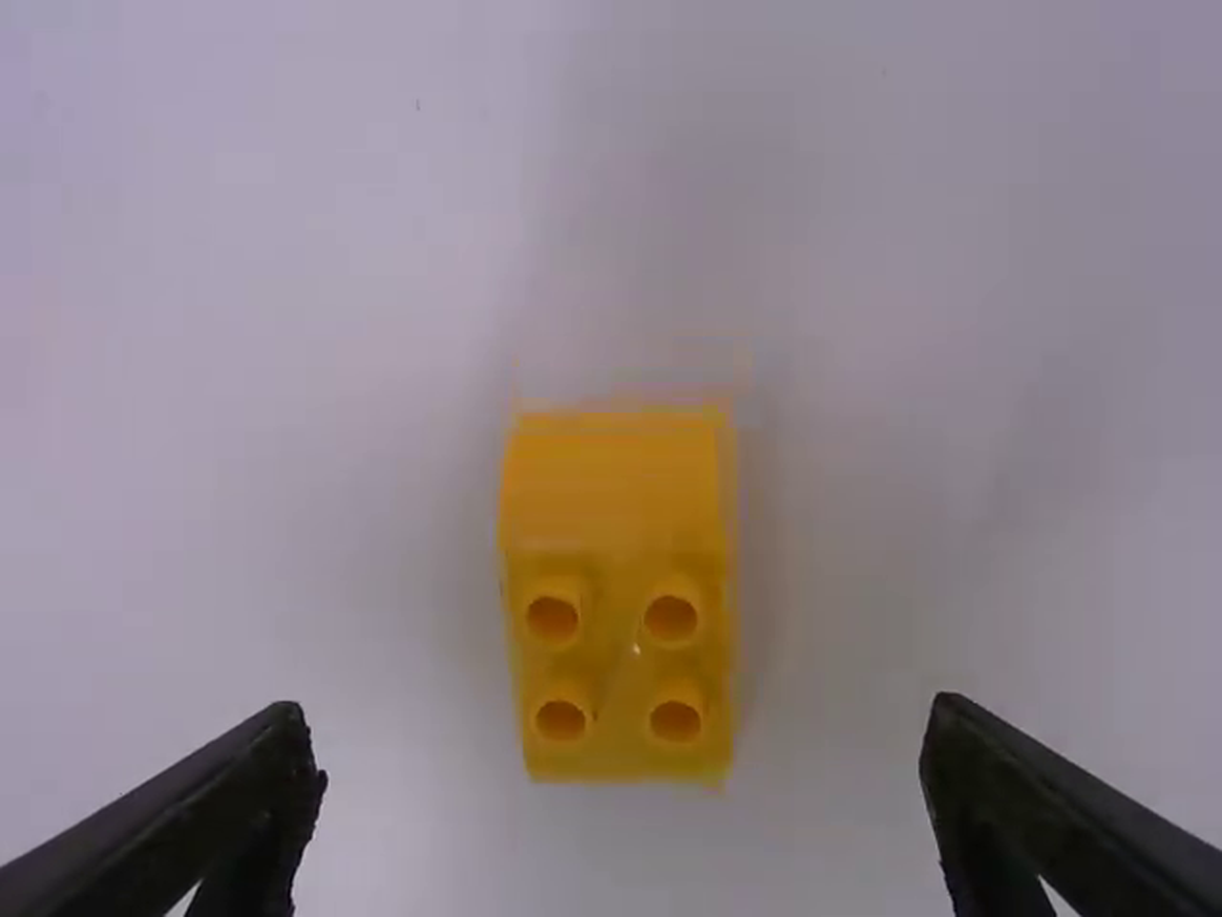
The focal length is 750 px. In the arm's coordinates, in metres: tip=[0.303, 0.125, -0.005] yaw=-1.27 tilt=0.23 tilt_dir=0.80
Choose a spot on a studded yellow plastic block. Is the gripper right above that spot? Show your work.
Studded yellow plastic block: pixel (621, 516)
Where the gripper would land: (625, 705)
Offset right in the image ≈ -0.001 m
Offset up in the image ≈ 0.027 m
Image right, in the arm's axes = (cos(yaw), sin(yaw)) = (cos(-1.27), sin(-1.27)) = (0.296, -0.955)
Image up, in the arm's axes = (-sin(yaw), cos(yaw)) = (0.955, 0.296)
Move = offset right × image right + offset up × image up = -0.001 × (0.296, -0.955) + 0.027 × (0.955, 0.296) = (0.025, 0.009) m
Target = tip + move = (0.303, 0.125) + (0.025, 0.009) = (0.328, 0.134) m
Length of the move = √(0.025² + 0.009²) = 0.027 m
Lined up (within 0.02 m)? 0.027 ≥ 0.02, so no
